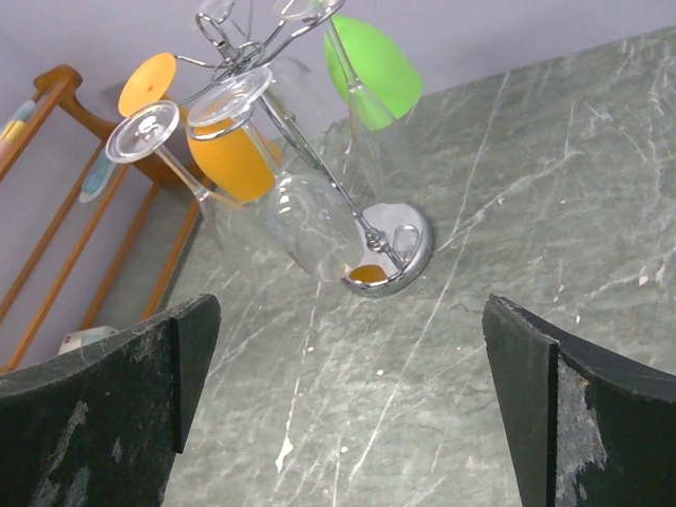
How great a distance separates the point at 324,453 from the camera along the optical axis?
525 mm

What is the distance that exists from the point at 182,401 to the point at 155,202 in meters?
0.968

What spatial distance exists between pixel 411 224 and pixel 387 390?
0.217 m

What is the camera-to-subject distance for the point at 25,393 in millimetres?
77

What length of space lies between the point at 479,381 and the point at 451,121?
16.11 inches

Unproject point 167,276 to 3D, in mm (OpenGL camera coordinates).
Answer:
(-303, -41, -838)

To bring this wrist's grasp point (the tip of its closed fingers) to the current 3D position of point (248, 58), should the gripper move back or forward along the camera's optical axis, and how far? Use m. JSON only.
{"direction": "forward", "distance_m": 0.256}

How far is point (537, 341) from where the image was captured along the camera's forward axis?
0.100 m

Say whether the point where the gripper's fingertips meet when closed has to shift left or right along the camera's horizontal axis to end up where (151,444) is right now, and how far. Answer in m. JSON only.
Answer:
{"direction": "left", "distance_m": 0.047}

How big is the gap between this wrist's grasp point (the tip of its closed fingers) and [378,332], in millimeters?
433

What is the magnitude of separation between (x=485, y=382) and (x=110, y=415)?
1.449 ft

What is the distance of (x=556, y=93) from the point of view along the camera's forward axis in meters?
0.627

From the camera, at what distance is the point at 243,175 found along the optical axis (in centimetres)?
53.4

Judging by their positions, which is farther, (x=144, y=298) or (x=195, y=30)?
(x=144, y=298)

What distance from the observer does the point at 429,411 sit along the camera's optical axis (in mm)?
488

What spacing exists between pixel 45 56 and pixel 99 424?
101.7 cm

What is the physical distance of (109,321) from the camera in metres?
0.865

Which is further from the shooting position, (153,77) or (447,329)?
(447,329)

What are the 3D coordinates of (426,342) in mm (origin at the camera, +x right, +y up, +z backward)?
(104, -104, -532)

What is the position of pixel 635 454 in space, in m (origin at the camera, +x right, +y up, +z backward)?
(0.044, -0.030, -0.064)

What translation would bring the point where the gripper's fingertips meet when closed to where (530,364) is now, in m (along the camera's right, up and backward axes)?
(0.041, -0.008, 0.045)

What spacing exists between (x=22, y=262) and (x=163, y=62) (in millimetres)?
558

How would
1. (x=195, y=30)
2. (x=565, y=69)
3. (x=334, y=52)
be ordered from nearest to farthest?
(x=334, y=52), (x=565, y=69), (x=195, y=30)

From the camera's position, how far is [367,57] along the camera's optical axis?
44.7 cm

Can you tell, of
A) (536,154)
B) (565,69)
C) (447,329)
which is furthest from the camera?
(565,69)

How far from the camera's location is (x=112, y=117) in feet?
3.247
